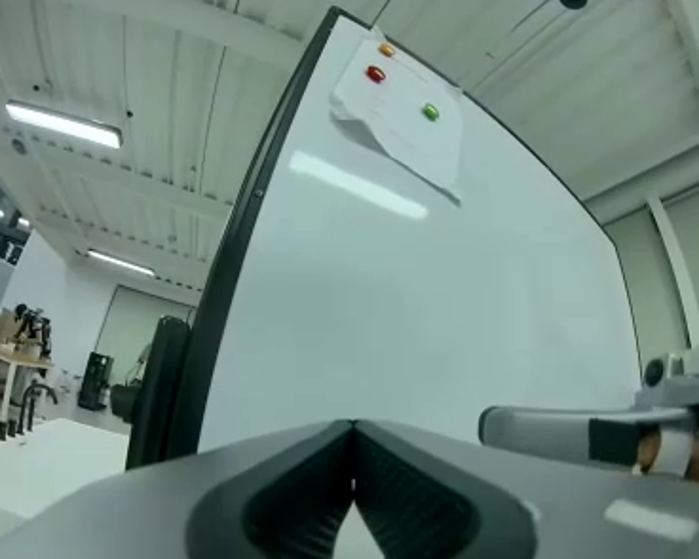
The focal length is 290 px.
Is point (443,132) less than 0.2 metres away from where the picture was taken? (Y/N) Answer: N
Is point (601,267) less than 0.4 metres away from where the picture was taken? (Y/N) Answer: N
Is point (426,166) less than 0.1 metres away from where the picture was taken? (Y/N) Answer: N
Is point (610,229) less than 0.7 metres away from where the picture was taken? (Y/N) Answer: N
Is point (587,428) less than 0.055 metres away from where the picture was taken? (Y/N) Answer: N
